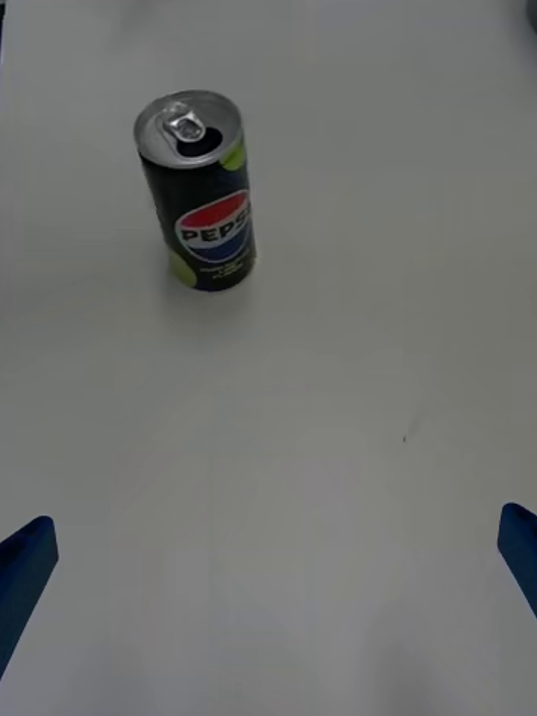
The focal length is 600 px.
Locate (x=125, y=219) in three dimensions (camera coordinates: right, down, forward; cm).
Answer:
(-9.2, -8.9, 38.3)

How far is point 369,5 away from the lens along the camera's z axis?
0.492 m

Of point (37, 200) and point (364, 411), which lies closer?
point (364, 411)

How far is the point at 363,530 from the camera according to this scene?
0.287m

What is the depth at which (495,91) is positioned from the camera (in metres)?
0.437

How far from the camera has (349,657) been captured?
0.854 feet

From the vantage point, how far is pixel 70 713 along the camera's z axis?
24.8 centimetres

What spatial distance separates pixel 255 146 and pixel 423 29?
0.616 feet

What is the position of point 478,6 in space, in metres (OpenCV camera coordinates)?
(0.174, -0.291, 0.487)

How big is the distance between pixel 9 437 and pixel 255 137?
0.847 feet

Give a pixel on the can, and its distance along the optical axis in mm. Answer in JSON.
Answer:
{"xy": [202, 193], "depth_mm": 282}

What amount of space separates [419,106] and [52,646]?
0.409 meters

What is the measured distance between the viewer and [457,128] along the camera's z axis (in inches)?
16.54

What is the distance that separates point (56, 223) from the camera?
379mm

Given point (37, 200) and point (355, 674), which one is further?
point (37, 200)

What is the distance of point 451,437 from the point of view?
0.309m

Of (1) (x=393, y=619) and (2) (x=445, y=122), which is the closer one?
(1) (x=393, y=619)

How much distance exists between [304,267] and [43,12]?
1.095 feet
